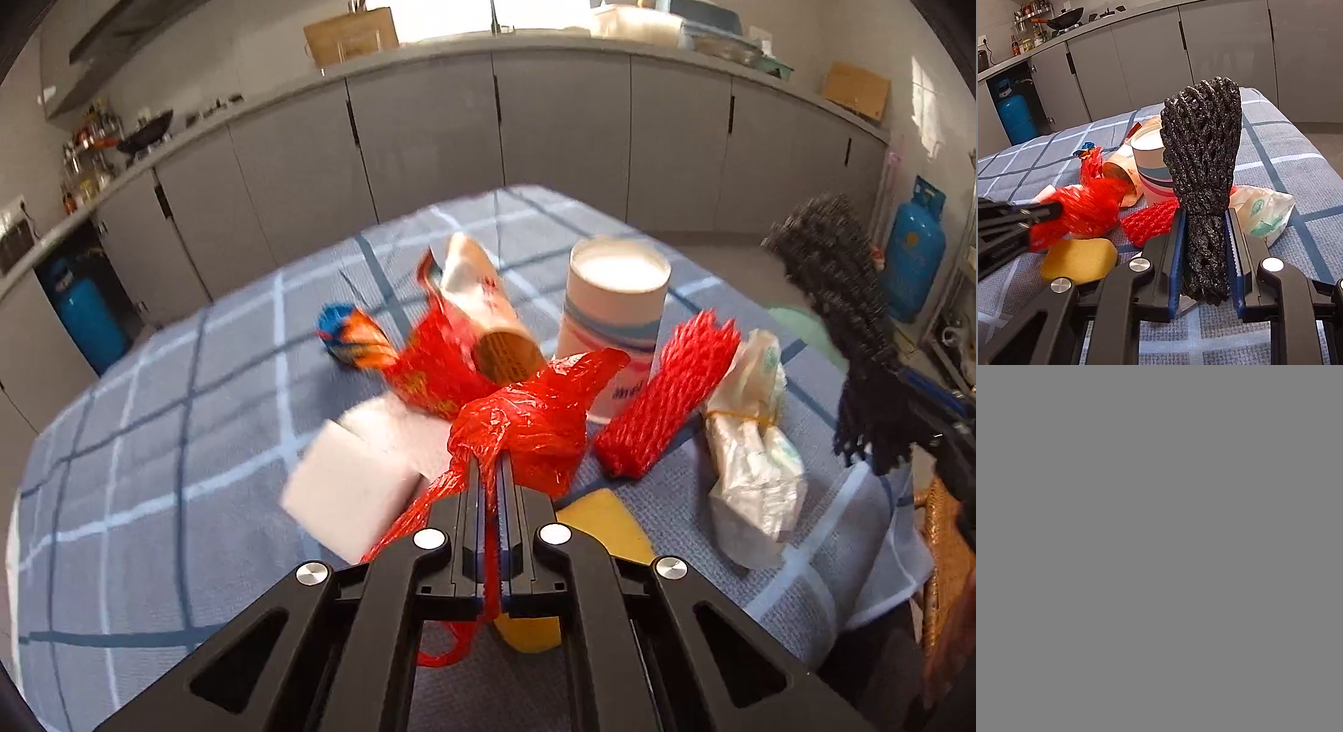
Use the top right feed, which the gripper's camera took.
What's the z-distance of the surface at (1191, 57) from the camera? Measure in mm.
It's roughly 1162mm from the lens.
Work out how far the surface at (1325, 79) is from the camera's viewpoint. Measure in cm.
Roughly 92.6cm from the viewpoint.
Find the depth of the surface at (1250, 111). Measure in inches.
Close to 16.6in.
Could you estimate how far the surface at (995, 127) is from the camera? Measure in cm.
That's 147.9cm.
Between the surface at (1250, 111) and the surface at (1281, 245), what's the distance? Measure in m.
They're about 0.290m apart.
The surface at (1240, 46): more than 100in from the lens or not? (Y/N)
N
